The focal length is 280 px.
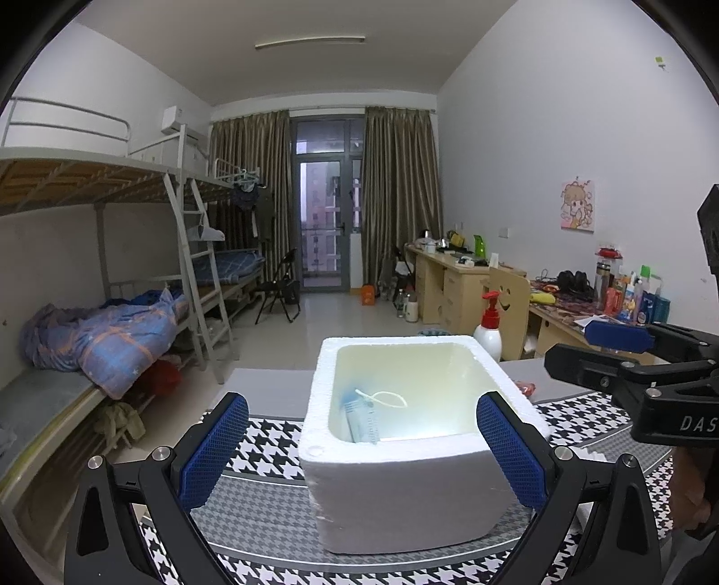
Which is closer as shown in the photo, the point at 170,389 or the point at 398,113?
the point at 170,389

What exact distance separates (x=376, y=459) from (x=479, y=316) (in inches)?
71.84

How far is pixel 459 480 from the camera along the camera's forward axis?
0.15 metres

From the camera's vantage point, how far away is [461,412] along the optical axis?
278 millimetres

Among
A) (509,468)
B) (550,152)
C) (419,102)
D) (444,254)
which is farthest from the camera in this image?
(419,102)

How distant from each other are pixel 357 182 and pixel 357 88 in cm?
148.1

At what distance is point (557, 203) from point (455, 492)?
185.5cm

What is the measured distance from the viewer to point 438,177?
342.4 cm

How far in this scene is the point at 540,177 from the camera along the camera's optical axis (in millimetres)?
1438

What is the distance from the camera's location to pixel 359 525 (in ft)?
0.54

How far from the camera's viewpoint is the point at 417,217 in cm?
359.9

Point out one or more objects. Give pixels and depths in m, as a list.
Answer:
- houndstooth mat (265,455): 0.322 m
- white foam box (404,485): 0.149 m

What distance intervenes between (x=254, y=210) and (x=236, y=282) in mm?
917

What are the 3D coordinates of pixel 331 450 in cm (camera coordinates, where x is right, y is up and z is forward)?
(-1.8, -8.1, 14.9)

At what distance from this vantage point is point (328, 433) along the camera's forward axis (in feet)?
0.54

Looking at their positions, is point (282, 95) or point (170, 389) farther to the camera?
point (282, 95)

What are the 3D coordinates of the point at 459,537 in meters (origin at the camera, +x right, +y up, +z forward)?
(0.093, -0.213, 0.186)

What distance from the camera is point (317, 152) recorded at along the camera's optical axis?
3.41m
